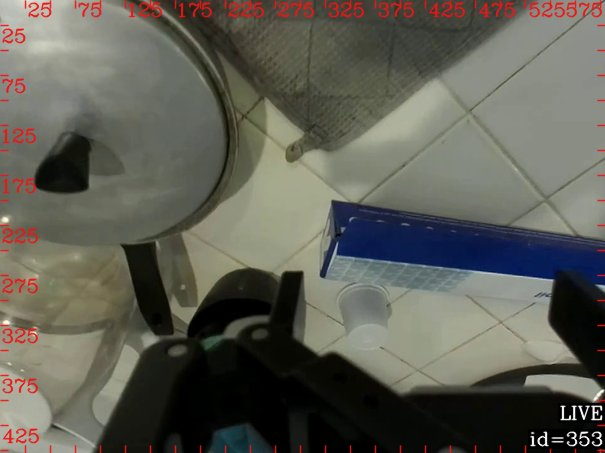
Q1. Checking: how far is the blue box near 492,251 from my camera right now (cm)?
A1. about 35.0 centimetres

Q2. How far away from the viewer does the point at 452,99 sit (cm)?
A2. about 31.5 centimetres

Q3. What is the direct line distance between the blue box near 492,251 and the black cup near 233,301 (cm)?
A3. about 20.9 centimetres

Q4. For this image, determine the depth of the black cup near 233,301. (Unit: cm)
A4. about 37.6 centimetres

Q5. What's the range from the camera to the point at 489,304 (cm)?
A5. about 44.7 centimetres

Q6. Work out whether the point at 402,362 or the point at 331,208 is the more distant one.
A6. the point at 402,362

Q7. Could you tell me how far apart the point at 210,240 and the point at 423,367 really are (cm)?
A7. about 28.4 centimetres

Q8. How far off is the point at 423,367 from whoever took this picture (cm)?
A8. about 51.2 centimetres

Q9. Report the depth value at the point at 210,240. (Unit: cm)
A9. about 39.4 centimetres

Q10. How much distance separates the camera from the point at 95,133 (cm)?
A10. about 27.1 centimetres

